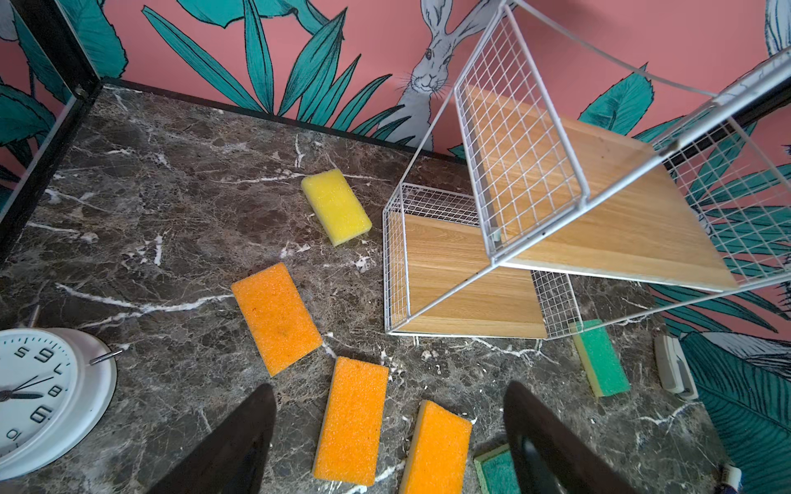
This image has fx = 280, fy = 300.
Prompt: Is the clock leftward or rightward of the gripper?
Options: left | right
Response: left

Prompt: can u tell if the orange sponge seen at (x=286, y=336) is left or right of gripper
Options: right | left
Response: left

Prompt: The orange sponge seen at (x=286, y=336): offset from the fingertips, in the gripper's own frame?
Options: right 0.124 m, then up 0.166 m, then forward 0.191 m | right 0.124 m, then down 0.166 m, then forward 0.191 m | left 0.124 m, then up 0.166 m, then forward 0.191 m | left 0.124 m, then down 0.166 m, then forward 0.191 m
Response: left 0.124 m, then down 0.166 m, then forward 0.191 m

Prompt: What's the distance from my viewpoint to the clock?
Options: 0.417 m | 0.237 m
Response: 0.237 m

